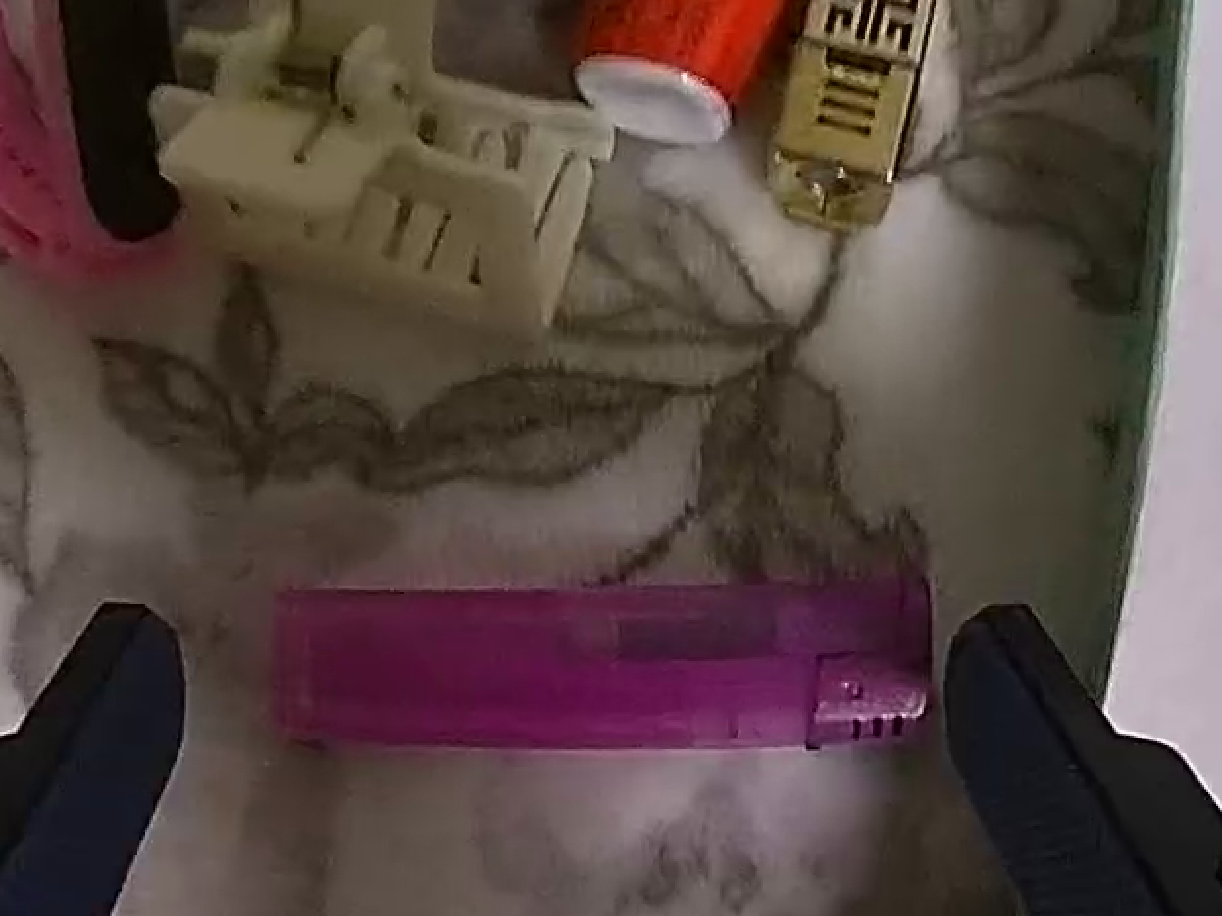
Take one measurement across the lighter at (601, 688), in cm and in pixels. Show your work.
Physical size ≈ 2.0 cm
Edge pixels: (598, 584), (604, 753)
Size in the image = sqrt((604 - 598)^2 + (753 - 584)^2) = 169 px
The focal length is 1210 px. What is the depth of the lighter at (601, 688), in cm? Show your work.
Distance = focal length * physical size / size in the image = 1210 * 2.0 / 169 = 14.3 cm
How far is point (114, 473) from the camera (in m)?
0.16
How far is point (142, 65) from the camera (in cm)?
14.8
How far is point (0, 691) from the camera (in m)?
0.16
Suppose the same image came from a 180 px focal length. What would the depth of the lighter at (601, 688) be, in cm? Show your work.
Distance = focal length * physical size / size in the image = 180 * 2.0 / 169 = 2.1 cm
